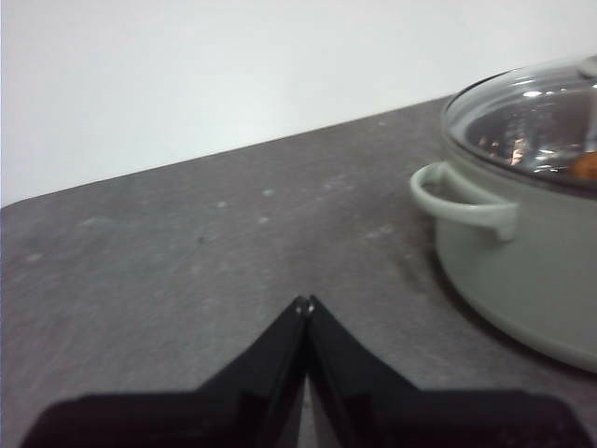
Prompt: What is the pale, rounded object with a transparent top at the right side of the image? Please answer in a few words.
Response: A pot with a glass lid

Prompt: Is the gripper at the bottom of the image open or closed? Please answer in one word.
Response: Closed

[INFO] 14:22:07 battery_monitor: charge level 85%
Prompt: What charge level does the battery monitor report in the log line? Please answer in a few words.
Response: 85%

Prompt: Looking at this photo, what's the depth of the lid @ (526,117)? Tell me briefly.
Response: The camera sees the lid @ (526,117) at a depth of 36.2 cm.

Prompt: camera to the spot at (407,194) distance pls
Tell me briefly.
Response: Along the camera's viewing axis, the spot at (407,194) is 50.7 cm out.

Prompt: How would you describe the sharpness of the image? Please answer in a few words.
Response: Somewhat soft and slightly blurry

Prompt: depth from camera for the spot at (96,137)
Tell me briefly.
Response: The spot at (96,137) sits 68.5 cm from the camera.

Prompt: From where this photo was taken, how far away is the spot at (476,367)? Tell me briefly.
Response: From the lens, the spot at (476,367) is about 29.2 cm away.

